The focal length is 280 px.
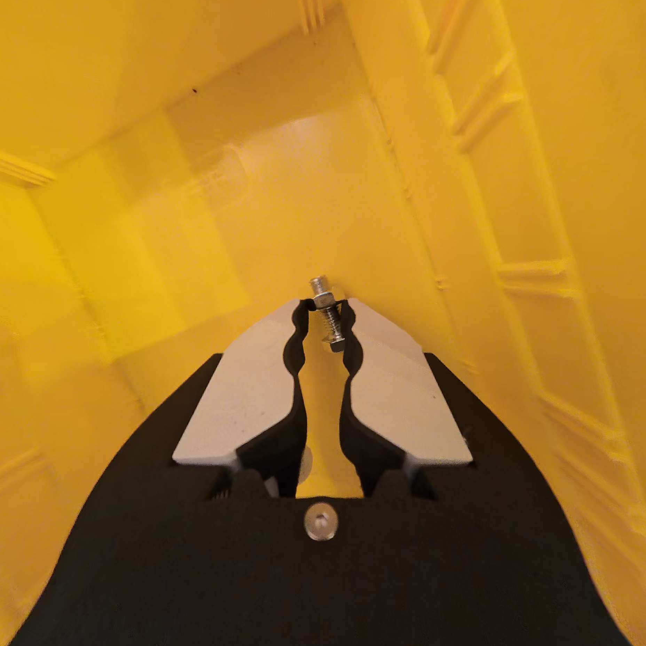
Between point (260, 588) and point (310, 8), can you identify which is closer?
point (260, 588)

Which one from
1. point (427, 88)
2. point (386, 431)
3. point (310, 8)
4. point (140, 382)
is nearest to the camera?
point (386, 431)

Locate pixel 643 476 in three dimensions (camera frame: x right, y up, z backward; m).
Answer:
(0.080, -0.038, -0.069)

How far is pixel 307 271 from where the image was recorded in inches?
5.79

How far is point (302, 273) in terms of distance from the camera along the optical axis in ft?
0.484

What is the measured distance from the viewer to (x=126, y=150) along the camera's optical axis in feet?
0.476

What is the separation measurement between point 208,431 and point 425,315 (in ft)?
0.388

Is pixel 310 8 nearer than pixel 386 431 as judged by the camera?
No

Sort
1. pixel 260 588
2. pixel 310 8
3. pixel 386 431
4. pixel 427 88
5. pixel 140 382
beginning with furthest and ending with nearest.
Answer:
pixel 140 382 > pixel 310 8 > pixel 427 88 > pixel 386 431 > pixel 260 588

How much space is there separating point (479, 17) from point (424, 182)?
5.4cm

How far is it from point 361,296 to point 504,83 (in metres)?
0.095

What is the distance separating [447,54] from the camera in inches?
3.04

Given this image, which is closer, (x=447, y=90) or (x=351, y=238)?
(x=447, y=90)

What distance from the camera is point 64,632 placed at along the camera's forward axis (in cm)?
3.8

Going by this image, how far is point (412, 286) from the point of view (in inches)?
5.74

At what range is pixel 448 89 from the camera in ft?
0.270

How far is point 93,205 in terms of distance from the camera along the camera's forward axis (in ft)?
0.498

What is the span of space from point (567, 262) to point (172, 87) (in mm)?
172

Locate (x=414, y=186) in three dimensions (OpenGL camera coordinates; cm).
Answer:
(4.1, 6.1, -12.6)

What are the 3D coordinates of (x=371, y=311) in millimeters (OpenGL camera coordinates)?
(20, 5, -115)

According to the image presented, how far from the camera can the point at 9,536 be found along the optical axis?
0.102 meters

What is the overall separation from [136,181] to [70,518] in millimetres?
161

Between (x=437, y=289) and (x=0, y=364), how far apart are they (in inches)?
7.79
